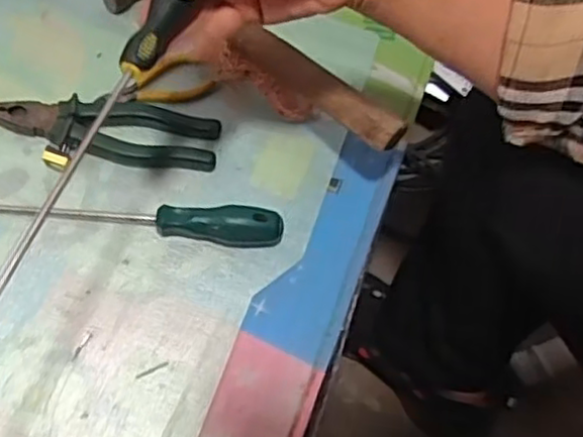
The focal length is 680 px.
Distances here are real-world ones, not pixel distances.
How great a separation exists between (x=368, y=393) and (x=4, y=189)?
48.1 cm

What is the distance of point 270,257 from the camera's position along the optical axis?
53.2 cm

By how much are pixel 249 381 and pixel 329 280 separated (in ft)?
0.332

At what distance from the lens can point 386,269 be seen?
2.772ft

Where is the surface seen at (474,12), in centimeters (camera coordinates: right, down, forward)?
(9.7, -11.4, 38.7)

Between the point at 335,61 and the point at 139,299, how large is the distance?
28.6 cm

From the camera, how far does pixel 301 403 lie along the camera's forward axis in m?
0.503

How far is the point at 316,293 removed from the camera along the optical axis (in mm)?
534

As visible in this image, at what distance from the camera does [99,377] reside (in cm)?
47.4

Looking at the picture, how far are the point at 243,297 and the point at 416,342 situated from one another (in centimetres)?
26.7

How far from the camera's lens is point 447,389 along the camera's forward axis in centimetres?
73.2

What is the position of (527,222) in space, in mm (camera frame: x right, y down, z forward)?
(150, 0, 487)

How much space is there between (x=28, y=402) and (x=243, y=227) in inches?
7.78

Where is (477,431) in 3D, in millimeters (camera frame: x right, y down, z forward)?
(188, 222, 803)

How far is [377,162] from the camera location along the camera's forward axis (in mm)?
585

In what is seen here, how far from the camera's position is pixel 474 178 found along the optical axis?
0.477 m

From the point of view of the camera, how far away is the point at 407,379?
75.7 centimetres
